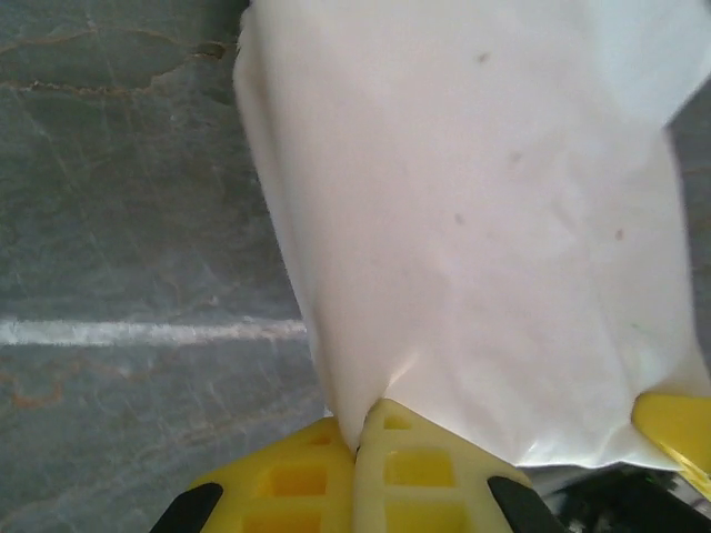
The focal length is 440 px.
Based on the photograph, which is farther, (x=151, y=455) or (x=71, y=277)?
(x=151, y=455)

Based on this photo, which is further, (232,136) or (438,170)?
(438,170)

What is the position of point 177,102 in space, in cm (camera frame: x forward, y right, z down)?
(13.9, -5.6, -5.3)

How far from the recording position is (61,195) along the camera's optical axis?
132 mm

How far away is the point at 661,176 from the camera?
9.47 inches

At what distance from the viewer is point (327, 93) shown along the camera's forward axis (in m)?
0.137

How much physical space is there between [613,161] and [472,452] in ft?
0.671

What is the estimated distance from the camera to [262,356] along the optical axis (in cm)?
18.4

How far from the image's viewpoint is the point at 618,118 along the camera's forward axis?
21.7cm

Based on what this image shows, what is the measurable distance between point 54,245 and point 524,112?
18.5cm

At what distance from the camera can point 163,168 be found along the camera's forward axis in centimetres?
14.4

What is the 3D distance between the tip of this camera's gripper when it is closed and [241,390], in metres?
0.103

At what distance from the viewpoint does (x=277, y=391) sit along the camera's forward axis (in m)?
0.193

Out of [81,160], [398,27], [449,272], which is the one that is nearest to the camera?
[81,160]

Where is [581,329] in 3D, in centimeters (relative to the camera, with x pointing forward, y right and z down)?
(20.6, 11.0, 2.9)

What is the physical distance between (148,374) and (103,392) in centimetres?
1.5

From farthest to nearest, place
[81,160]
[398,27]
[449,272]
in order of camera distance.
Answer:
[449,272]
[398,27]
[81,160]

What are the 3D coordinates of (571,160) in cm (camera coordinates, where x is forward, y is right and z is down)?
(20.3, 10.4, -5.0)

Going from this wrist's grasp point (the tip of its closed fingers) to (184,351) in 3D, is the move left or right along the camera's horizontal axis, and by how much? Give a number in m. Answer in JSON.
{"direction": "left", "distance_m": 0.064}

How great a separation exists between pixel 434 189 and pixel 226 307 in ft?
0.307

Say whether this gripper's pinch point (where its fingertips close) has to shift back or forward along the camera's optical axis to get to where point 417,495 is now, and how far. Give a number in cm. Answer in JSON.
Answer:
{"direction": "back", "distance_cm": 3.4}

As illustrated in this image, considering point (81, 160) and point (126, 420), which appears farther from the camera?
point (126, 420)

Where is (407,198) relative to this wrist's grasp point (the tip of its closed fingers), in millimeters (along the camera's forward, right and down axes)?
(70, 20, -61)

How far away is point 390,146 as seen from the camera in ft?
0.523

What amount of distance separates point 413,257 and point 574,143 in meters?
0.105

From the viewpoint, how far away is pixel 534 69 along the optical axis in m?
0.186
